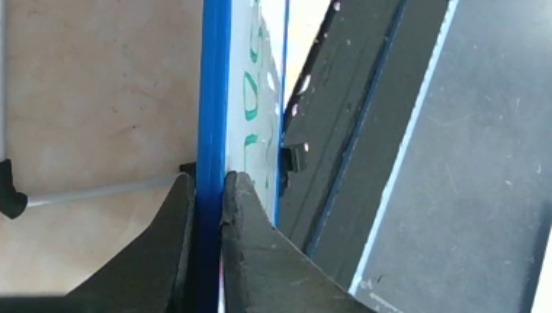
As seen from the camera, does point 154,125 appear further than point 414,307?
No

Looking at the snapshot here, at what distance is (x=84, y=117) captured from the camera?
28.0cm

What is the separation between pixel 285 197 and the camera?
0.391 m

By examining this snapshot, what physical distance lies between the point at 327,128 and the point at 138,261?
0.329 m

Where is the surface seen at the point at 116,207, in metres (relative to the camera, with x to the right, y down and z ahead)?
(-0.077, 0.024, 0.300)

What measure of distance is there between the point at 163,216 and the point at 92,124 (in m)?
0.185

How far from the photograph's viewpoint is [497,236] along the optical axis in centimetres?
62.5

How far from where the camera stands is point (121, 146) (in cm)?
29.7

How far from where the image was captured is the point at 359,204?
44.7 cm

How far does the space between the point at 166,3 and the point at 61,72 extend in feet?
0.222

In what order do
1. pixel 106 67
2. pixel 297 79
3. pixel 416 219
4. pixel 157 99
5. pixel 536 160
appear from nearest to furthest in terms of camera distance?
pixel 106 67
pixel 157 99
pixel 297 79
pixel 416 219
pixel 536 160

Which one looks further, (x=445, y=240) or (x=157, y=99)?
(x=445, y=240)

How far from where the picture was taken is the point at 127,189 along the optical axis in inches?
11.92

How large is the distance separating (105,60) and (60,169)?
0.178 feet

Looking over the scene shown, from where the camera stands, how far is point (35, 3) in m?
0.254

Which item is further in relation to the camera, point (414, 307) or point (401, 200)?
point (414, 307)

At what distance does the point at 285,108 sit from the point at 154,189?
0.105m

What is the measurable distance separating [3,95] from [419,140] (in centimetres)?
33.4

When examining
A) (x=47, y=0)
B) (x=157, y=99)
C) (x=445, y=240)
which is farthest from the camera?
(x=445, y=240)

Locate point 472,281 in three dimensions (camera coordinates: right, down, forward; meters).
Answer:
(0.175, 0.111, 0.595)

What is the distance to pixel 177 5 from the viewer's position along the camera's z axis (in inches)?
12.26

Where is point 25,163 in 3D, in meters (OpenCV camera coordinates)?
(-0.108, 0.003, 0.261)

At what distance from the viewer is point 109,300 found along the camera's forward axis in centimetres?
7.6
